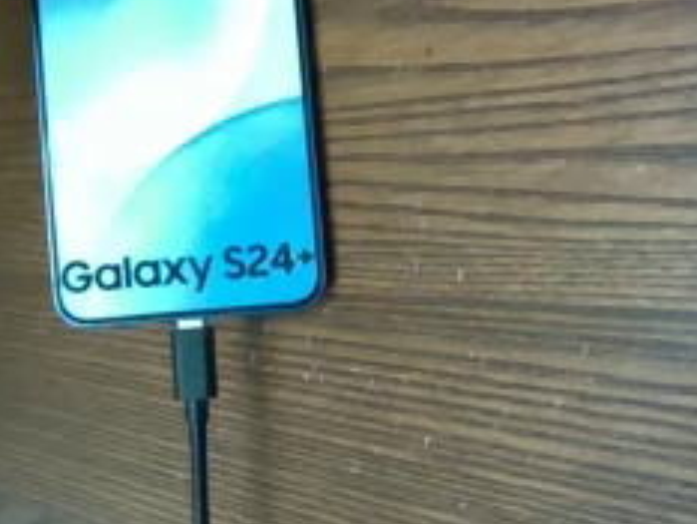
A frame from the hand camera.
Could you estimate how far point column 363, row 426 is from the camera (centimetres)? It's roughly 26.5 centimetres from the lens.
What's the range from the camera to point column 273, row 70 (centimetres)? Its depth is about 27.0 centimetres.
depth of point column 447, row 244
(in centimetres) Close to 25.0 centimetres.
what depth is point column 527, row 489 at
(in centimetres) Roughly 23.7 centimetres.
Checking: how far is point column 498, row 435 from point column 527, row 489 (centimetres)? approx 1.4 centimetres
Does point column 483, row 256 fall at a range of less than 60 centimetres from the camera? yes
